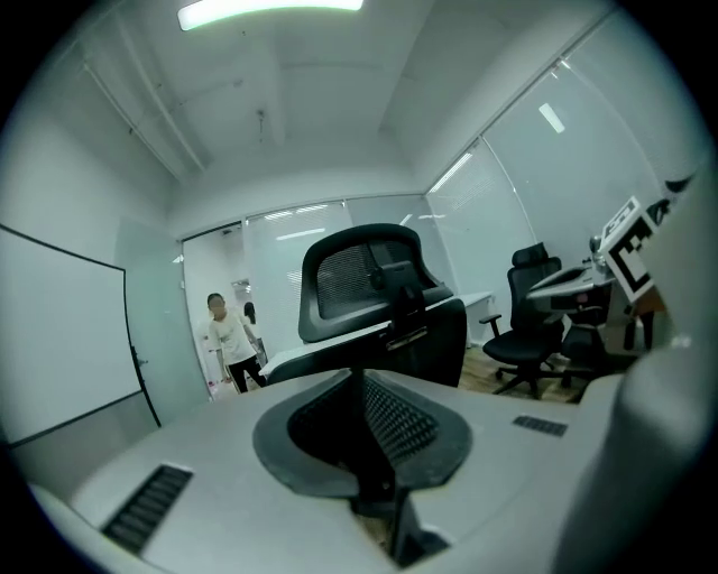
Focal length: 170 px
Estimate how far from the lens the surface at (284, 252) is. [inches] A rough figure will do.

74

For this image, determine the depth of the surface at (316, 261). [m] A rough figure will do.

0.31

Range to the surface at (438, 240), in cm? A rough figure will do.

237

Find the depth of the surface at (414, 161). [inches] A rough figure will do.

94

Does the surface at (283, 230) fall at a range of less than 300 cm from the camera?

yep

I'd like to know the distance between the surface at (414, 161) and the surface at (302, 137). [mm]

1888

